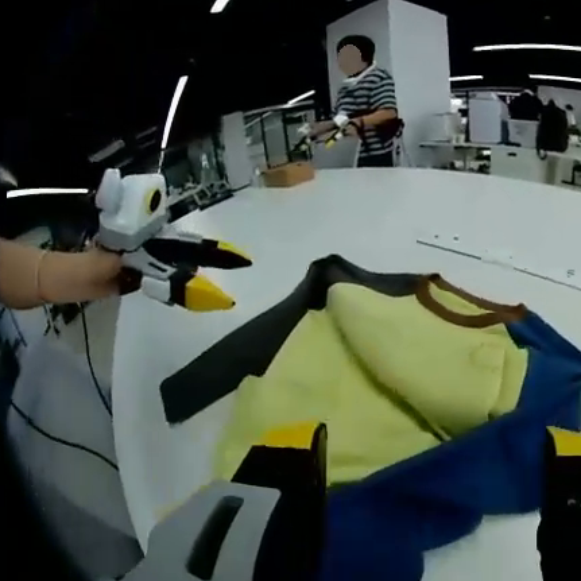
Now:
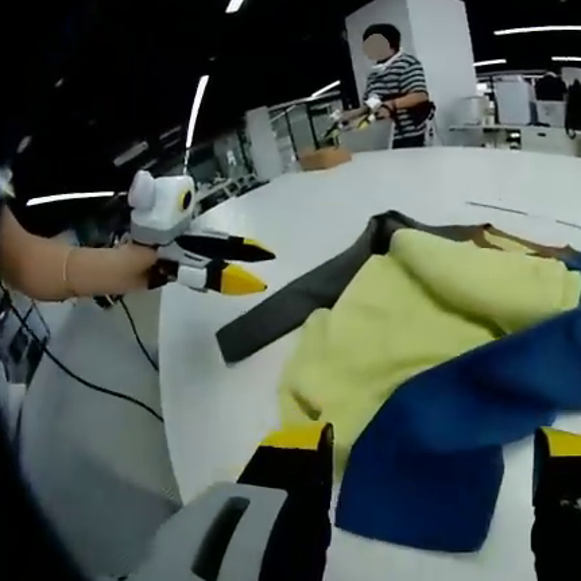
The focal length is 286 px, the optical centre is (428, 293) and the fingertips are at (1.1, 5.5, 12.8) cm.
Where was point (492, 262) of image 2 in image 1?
[428, 338]
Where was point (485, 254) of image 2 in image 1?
[422, 326]
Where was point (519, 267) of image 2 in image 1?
[456, 349]
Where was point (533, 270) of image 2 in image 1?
[470, 355]
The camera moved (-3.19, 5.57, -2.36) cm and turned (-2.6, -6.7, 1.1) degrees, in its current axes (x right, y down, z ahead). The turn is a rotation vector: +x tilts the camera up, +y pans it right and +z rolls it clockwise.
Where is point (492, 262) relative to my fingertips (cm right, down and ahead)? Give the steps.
Match in image 1: (428, 338)
Lens distortion: small
With the camera's turn undone = (428, 338) rotated by (2.6, 6.7, -1.1) degrees = (462, 325)
Shift in y = 325 - 262 = 63 px
Pixels from centre = 325 - 293 = 32 px
Depth = (focal length · move down - pixels from centre · move ahead) / shift = (286 · 5.57 - 32 · (-2.36)) / 63 = (1593.02 - (-75.52)) / 63 = 1668.54 / 63 = 26.5 cm
Right of the camera ≈ 6.1 cm
Down from the camera ≈ -3.0 cm
Offset = (right, down, depth) - fingertips = (6.1, -3.0, 26.5) - (1.1, 5.5, 12.8) = (5.0, -8.5, 13.7) cm
Between the fingers? no
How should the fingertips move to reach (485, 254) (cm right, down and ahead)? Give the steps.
Match in image 1: (422, 326)
Lens distortion: small
With the camera's turn undone = (422, 326) rotated by (2.6, 6.7, -1.1) degrees = (456, 313)
Shift in y = 313 - 254 = 59 px
Pixels from centre = 313 - 293 = 20 px
Depth = (focal length · move down - pixels from centre · move ahead) / shift = (286 · 5.57 - 20 · (-2.36)) / 59 = (1593.02 - (-47.2)) / 59 = 1640.22 / 59 = 27.8 cm
Right of the camera ≈ 5.7 cm
Down from the camera ≈ -3.9 cm
Offset = (right, down, depth) - fingertips = (5.7, -3.9, 27.8) - (1.1, 5.5, 12.8) = (4.6, -9.4, 15.0) cm
Between the fingers? no
